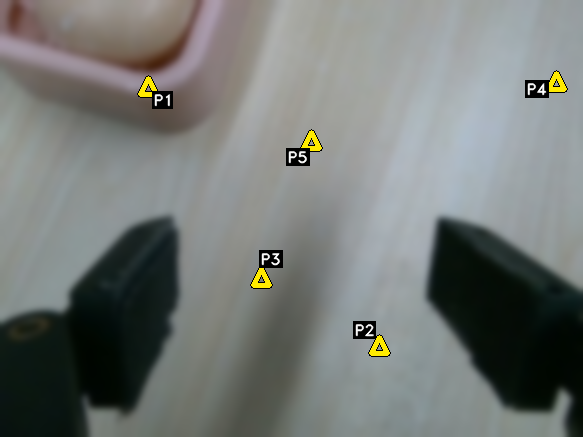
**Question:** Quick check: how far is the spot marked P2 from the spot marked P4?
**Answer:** 0.134 metres

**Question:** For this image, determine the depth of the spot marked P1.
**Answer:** 0.124 metres

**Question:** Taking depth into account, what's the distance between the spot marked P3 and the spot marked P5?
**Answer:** 0.058 metres

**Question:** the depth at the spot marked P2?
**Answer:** 0.152 metres

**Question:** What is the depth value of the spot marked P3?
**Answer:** 0.151 metres

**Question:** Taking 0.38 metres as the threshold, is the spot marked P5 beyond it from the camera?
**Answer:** Nope

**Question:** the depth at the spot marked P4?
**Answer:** 0.172 metres

